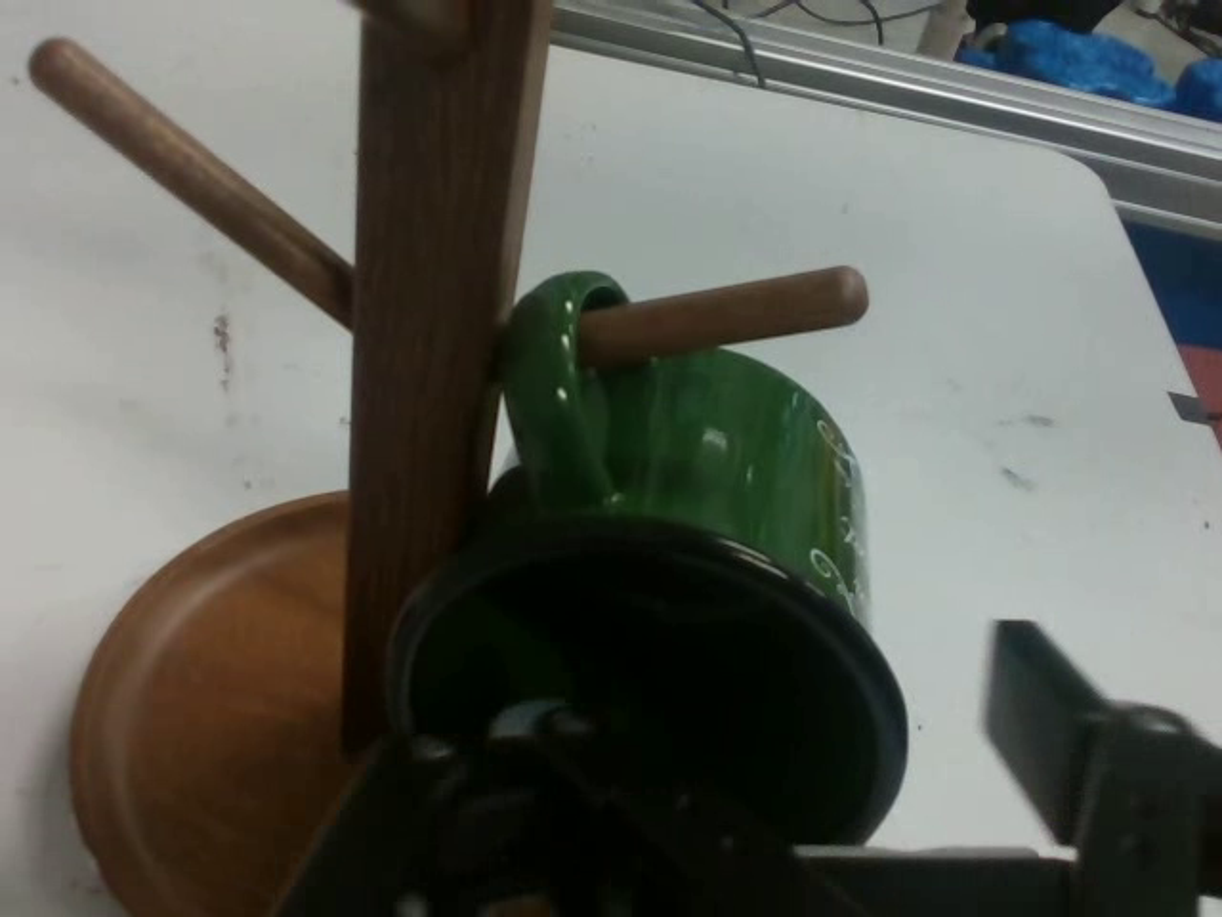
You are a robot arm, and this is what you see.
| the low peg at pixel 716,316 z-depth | 18.3 cm |
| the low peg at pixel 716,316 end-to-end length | 4.8 cm |
